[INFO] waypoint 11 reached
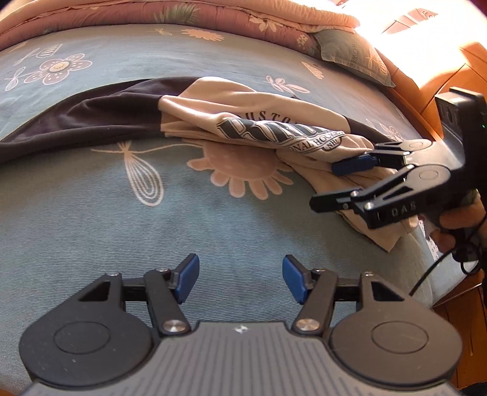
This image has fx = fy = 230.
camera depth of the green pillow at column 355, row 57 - 73.1 centimetres
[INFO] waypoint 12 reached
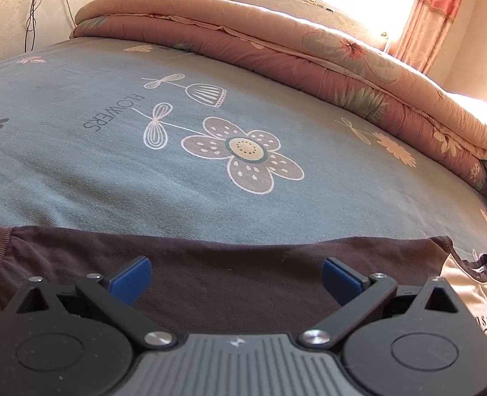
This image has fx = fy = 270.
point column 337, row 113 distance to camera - 68.2 centimetres
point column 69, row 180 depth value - 23.9 centimetres
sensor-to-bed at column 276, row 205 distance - 31.4 centimetres
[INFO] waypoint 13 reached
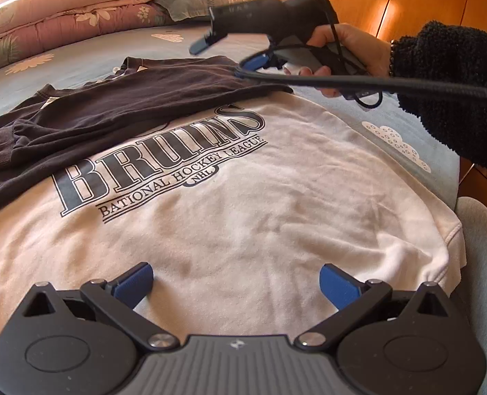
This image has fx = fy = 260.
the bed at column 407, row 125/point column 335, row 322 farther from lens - the bed at column 407, row 125
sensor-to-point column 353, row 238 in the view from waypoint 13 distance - 19.3 centimetres
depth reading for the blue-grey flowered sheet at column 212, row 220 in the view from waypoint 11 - 22.5 centimetres
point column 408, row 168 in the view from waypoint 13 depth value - 30.7 centimetres
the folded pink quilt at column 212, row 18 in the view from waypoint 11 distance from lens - 64.4 centimetres
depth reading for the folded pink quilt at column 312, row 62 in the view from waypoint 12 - 70.8 centimetres
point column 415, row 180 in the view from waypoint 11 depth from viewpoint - 14.9 centimetres
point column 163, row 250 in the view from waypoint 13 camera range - 15.8 centimetres
